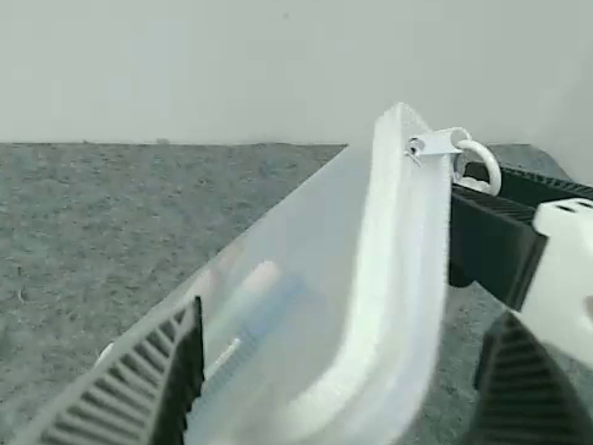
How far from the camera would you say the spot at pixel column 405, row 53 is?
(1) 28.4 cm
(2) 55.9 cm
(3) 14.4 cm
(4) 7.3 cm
2
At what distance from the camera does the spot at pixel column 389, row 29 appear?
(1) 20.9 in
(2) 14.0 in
1
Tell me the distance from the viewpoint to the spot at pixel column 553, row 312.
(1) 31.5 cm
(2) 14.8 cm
2
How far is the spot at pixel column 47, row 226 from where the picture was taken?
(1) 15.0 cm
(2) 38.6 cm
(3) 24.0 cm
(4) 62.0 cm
2
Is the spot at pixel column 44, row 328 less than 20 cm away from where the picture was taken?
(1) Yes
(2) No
2
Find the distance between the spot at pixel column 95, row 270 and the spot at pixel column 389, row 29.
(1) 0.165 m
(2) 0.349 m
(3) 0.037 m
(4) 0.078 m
2
